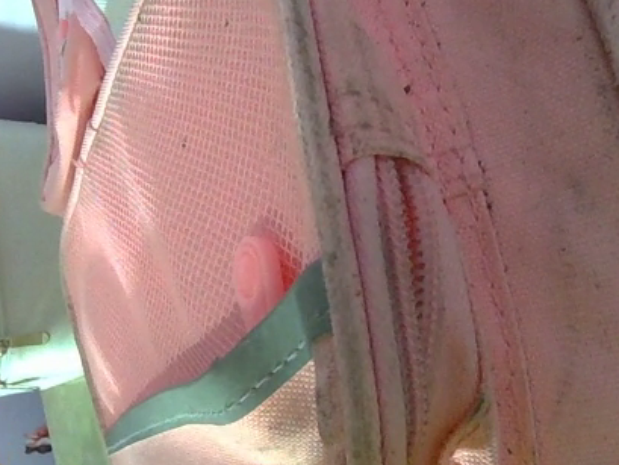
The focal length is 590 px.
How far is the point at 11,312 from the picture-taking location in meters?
0.461

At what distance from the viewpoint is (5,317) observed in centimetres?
45.9

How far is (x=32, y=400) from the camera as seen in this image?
0.788m

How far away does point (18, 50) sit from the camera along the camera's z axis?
537 millimetres
